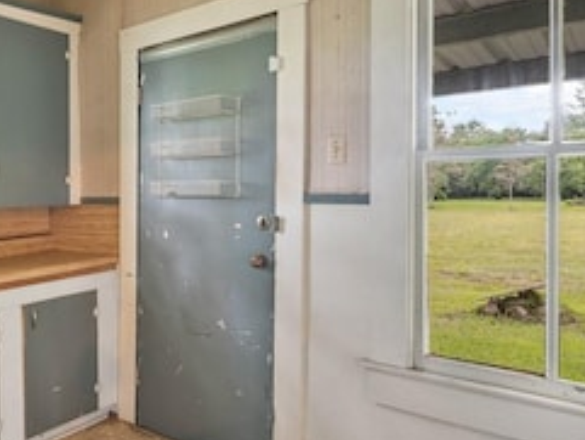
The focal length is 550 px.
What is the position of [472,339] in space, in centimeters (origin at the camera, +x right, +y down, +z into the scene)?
(130, 95, 530)

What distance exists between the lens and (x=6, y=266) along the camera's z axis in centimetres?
265

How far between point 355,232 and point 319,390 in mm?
685

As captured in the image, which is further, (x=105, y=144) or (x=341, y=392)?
(x=105, y=144)

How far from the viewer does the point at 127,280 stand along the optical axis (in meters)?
2.97

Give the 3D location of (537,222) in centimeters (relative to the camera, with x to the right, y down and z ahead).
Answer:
(79, 0, 237)

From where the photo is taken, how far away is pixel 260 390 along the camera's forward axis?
8.68ft

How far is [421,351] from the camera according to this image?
2.38 meters

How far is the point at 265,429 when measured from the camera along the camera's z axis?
104 inches

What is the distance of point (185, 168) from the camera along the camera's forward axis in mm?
2773

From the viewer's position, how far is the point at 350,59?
2.39 meters

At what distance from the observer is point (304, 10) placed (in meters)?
2.45

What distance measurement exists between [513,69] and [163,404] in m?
2.14

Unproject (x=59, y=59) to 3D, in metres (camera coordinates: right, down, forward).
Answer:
(-1.34, -0.94, 2.93)

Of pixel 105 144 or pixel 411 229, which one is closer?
pixel 411 229

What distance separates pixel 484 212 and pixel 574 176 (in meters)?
2.21

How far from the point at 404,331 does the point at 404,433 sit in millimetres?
386

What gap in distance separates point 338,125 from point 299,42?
396 millimetres

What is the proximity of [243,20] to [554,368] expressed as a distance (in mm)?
1771

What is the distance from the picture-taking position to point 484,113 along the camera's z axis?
2376 millimetres

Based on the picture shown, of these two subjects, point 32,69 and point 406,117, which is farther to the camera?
point 32,69
